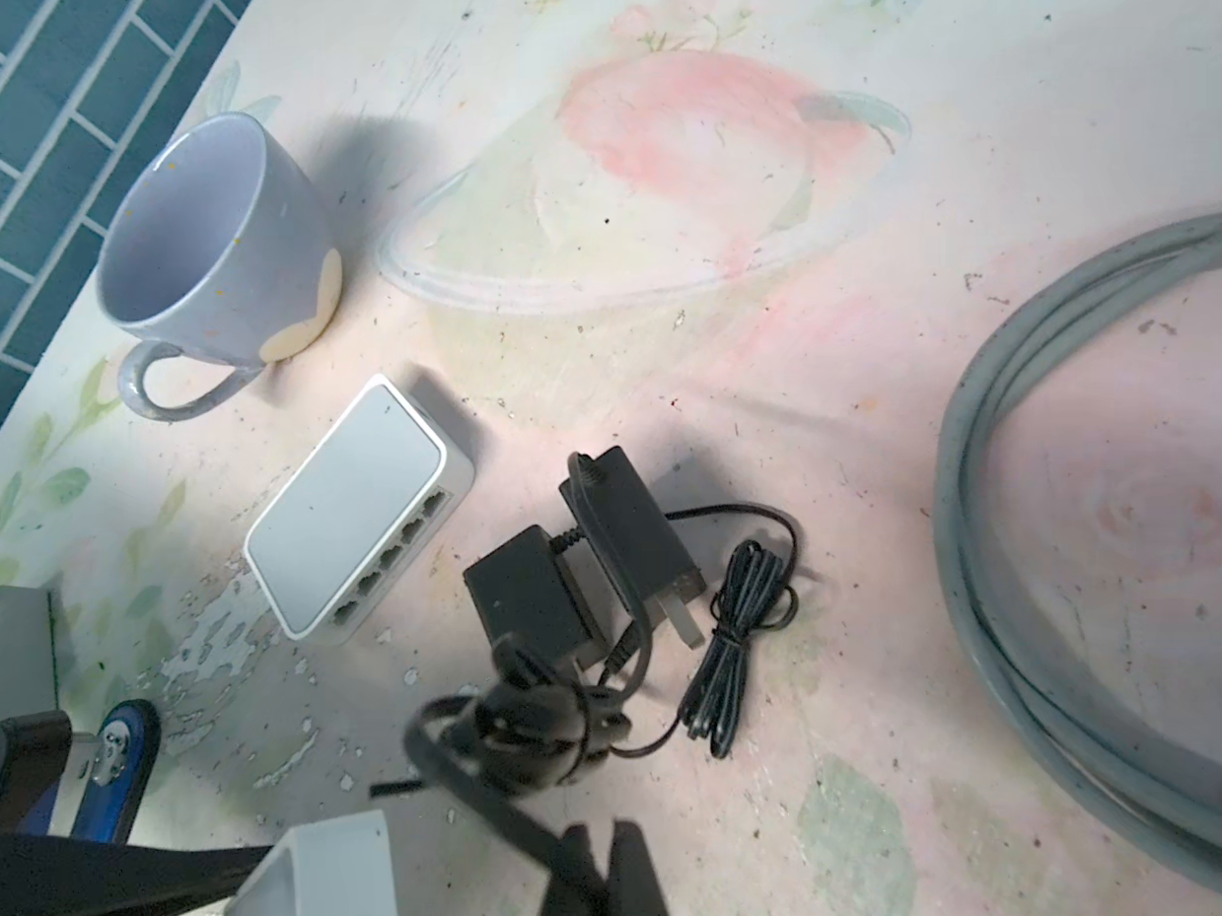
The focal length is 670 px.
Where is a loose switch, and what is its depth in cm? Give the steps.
Position in the image: (359, 509)
Edges: (272, 610), (430, 421)
Size in pixels = sqrt((430 - 272)**2 + (610 - 421)**2) = 246 px
Physical size ~ 10.7 cm
Distance from the camera = focal length * physical size / size in pixels = 670 * 10.7 / 246 = 29.1 cm
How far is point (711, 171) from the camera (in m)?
0.305
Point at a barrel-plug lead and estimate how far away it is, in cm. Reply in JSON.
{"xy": [502, 805], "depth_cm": 8.8}
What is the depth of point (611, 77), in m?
0.352
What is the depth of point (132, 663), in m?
0.362
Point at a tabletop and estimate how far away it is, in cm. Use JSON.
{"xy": [964, 114], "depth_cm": 26.2}
